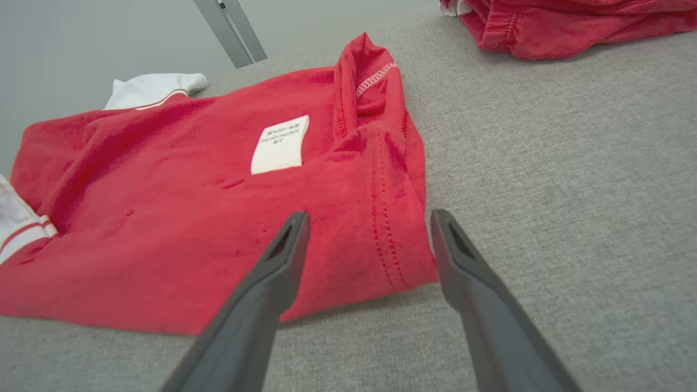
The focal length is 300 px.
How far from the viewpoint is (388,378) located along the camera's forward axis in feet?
0.384

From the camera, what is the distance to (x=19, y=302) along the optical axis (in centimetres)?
18.5

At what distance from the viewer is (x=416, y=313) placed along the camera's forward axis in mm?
127

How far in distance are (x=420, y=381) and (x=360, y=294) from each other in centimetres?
3.9

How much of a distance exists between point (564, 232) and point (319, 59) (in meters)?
0.269

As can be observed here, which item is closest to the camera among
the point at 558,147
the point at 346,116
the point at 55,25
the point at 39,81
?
the point at 558,147

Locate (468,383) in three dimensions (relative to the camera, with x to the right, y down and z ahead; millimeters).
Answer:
(44, 69, 109)

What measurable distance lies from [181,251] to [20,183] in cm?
21.5

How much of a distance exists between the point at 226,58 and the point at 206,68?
5.4cm

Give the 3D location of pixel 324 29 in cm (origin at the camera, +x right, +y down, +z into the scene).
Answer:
(-5.1, -35.1, 63.8)

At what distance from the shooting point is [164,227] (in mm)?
160

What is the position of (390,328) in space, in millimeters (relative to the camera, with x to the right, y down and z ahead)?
(18, 56, 127)

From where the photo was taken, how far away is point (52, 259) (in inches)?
7.35

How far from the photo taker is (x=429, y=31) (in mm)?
277

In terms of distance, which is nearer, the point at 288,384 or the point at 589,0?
the point at 288,384

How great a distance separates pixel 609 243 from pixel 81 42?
0.914 metres

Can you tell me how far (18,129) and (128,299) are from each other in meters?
0.996

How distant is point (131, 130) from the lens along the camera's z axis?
25.6 cm

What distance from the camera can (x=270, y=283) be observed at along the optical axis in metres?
0.077

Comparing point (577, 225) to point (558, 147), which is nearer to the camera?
point (577, 225)

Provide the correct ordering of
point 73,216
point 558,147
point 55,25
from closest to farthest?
point 558,147 < point 73,216 < point 55,25

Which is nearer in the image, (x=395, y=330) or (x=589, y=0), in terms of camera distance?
(x=395, y=330)

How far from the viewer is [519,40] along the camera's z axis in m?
0.191
